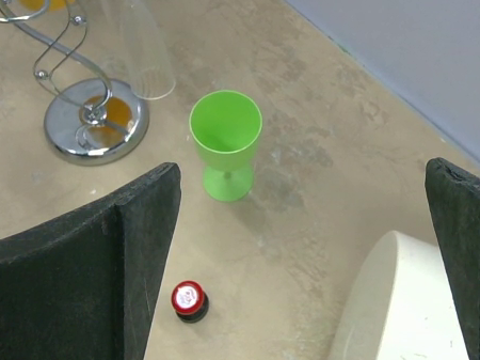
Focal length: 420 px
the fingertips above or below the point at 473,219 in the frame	Above.
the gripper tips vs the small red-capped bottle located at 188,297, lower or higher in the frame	Higher.
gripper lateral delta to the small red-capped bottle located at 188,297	Left: 12.8 centimetres.
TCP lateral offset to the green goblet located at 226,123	Left: 9.7 centimetres.
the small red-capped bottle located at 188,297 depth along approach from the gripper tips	5.6 centimetres.
